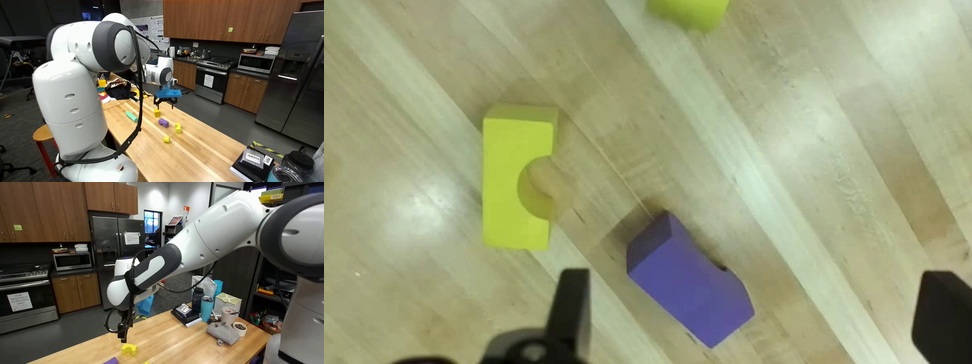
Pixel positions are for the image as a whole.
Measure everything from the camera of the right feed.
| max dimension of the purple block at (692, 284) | 8 cm |
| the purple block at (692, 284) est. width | 4 cm |
